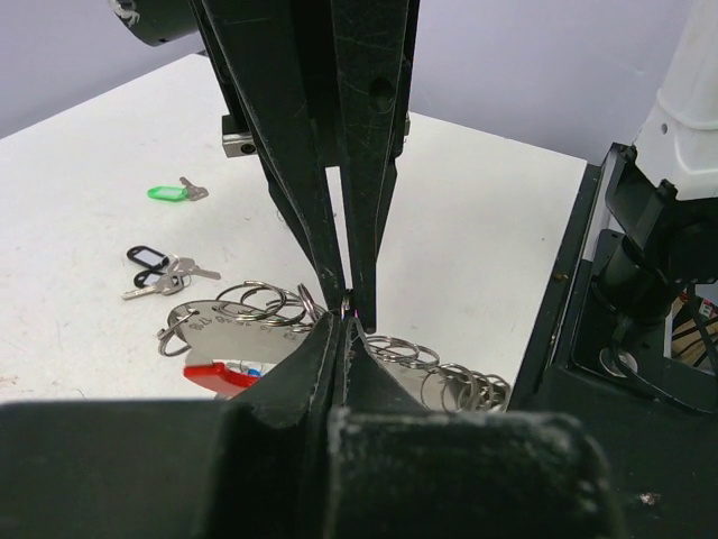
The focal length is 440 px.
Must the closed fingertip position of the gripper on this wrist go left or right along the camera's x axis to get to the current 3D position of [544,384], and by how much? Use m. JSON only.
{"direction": "right", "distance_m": 0.157}

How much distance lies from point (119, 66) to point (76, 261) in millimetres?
441

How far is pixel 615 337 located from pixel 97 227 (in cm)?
51.7

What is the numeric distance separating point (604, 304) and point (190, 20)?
1.266 feet

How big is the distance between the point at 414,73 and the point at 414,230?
335mm

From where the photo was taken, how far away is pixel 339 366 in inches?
3.85

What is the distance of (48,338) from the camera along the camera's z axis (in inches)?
14.50

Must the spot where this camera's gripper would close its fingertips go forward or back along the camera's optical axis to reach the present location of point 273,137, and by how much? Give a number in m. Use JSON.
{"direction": "back", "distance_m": 0.018}

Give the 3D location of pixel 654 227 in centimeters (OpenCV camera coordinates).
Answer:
(20.5, -3.2, 30.0)

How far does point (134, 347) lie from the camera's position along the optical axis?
365 millimetres

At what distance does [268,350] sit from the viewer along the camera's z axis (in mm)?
156

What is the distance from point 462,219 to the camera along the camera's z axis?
0.49 m

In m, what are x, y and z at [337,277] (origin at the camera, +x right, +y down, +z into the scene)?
(-0.007, 0.001, 0.148)

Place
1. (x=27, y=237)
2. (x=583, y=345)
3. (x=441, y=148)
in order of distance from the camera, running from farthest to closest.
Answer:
(x=441, y=148) > (x=27, y=237) > (x=583, y=345)

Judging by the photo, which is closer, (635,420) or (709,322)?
(635,420)

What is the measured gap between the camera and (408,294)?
0.41 m

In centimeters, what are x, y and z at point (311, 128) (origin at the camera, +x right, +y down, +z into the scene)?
(-1.4, -4.4, 13.2)

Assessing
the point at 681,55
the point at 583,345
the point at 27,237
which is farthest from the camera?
the point at 27,237

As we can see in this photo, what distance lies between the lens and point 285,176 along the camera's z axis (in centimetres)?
13.6

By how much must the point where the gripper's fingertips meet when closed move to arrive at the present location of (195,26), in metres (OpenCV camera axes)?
(-0.075, -0.140, 0.068)

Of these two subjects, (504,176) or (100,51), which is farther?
(100,51)

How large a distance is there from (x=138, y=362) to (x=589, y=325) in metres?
0.38

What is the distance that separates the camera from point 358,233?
143 mm

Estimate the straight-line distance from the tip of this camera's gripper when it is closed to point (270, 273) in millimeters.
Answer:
288

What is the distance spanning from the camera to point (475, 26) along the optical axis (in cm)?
59.9

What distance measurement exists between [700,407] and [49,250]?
0.60 m
